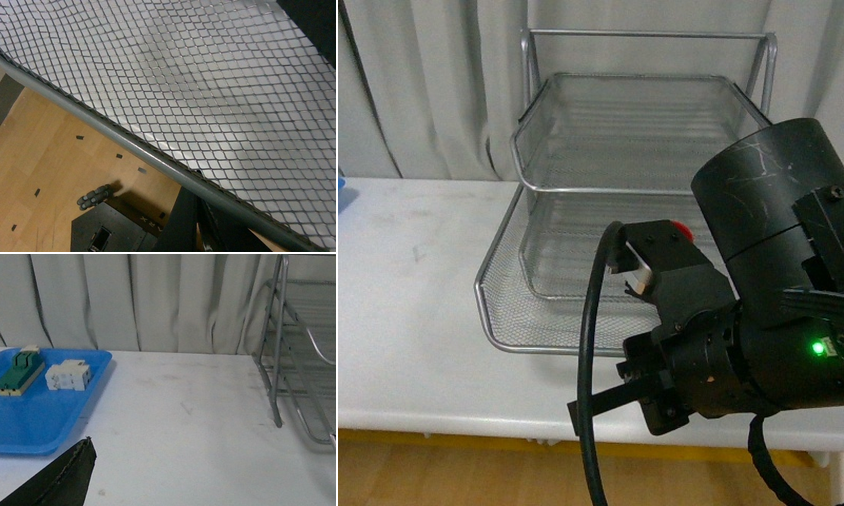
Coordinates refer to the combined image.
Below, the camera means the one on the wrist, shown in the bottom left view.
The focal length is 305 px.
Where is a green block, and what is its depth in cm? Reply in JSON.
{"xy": [17, 374], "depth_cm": 58.7}
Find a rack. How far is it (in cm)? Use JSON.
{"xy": [277, 342], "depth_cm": 54.1}
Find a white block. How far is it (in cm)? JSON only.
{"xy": [67, 376], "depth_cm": 57.6}
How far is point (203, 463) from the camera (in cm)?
44.6
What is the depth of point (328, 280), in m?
0.634
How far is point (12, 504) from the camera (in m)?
0.069
